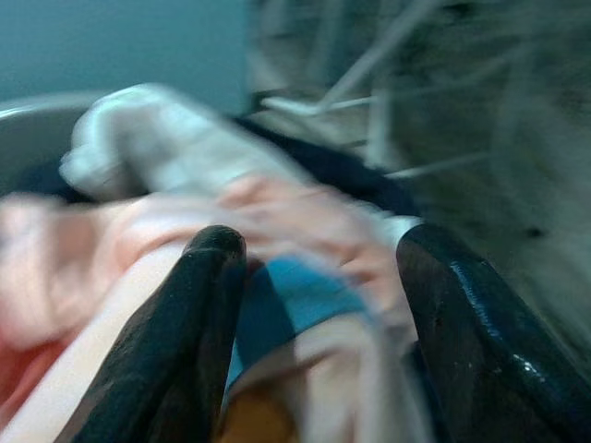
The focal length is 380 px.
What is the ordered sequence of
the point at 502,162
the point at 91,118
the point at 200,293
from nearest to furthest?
the point at 200,293 → the point at 91,118 → the point at 502,162

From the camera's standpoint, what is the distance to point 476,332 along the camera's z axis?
0.06 meters

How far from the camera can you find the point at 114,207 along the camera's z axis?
15.9 cm

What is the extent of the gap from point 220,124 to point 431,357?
0.570ft

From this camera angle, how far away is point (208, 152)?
0.20 metres

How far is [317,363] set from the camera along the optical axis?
95mm

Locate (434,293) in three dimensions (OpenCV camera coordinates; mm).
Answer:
(29, 16, 80)

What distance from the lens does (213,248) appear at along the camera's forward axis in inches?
3.19

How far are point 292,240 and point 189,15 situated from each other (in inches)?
7.66

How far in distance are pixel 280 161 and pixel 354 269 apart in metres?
0.09

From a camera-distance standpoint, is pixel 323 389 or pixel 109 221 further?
pixel 109 221

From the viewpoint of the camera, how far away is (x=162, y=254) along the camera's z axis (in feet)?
0.39

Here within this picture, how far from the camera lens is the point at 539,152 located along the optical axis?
100.5 cm

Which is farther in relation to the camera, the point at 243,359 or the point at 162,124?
the point at 162,124

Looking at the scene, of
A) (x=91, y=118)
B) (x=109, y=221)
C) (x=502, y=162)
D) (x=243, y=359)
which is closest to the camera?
(x=243, y=359)

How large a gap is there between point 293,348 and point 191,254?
37 millimetres

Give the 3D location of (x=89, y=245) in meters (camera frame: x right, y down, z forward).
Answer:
(-0.078, 0.009, 0.137)

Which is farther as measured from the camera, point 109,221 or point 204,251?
point 109,221

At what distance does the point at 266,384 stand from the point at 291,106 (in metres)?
0.97

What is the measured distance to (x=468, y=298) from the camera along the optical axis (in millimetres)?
65

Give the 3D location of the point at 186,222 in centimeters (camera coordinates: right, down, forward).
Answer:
(-4.0, 0.1, 13.1)

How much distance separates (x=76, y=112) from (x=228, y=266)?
0.633ft

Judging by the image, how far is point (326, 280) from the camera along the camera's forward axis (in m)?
0.11
